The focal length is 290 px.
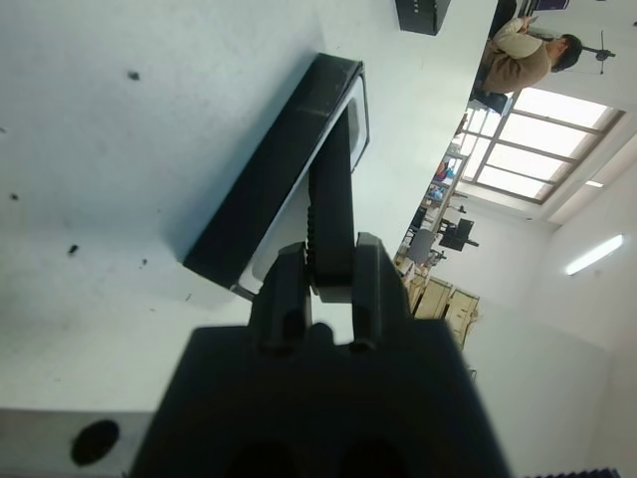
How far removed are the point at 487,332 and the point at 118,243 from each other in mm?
3713

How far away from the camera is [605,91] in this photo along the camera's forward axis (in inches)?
116.52

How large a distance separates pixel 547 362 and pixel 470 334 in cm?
80.3

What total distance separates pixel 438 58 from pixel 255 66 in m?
0.321

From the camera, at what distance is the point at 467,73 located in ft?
1.946

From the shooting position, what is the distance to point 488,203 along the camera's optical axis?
472.5 centimetres

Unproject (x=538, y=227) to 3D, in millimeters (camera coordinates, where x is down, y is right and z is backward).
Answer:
(-427, 3192, -4466)

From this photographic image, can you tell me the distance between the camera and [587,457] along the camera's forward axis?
8.660ft

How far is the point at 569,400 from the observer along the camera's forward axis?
2.877 metres

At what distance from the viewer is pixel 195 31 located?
75 mm

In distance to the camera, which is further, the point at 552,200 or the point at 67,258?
the point at 552,200

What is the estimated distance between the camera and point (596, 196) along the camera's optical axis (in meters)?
4.003

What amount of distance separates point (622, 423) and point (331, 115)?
3.841m

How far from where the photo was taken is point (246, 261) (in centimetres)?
10.1

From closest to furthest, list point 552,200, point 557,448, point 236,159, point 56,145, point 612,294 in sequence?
point 56,145, point 236,159, point 557,448, point 612,294, point 552,200

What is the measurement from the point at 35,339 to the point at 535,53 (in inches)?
97.76

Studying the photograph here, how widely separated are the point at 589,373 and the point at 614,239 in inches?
64.02

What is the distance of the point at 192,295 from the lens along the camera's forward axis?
0.380ft

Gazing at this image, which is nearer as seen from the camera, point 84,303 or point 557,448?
point 84,303

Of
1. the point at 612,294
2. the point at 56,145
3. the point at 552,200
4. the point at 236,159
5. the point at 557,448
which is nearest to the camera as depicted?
the point at 56,145

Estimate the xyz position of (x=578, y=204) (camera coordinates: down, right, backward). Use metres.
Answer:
(-0.753, 3.690, -4.311)

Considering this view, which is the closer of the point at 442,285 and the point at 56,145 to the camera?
the point at 56,145

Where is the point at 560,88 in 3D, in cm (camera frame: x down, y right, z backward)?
(-185.7, 257.4, -321.0)
